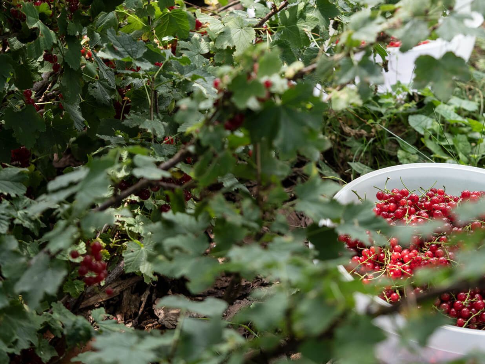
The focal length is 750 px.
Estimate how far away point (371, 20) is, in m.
0.88
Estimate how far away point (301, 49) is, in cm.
131.3
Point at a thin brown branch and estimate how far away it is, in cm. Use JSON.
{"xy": [147, 182], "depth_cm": 93.3}
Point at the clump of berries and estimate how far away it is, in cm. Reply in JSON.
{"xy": [92, 265], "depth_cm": 95.5}
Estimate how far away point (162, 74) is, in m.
1.21
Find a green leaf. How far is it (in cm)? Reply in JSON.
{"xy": [440, 74], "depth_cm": 89.5}
